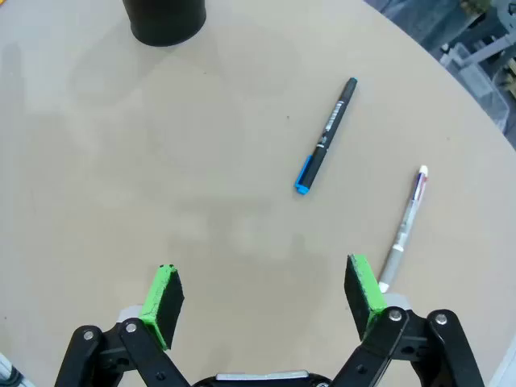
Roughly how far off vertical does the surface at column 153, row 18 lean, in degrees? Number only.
1
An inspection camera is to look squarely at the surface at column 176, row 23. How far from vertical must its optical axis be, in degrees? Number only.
87
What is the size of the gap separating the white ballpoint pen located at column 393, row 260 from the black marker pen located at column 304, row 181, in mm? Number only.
99
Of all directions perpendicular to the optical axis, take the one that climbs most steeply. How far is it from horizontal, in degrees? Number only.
10
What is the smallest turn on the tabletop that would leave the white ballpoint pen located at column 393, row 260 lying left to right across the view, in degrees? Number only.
66
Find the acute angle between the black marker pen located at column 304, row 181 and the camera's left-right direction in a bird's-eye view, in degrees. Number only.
63
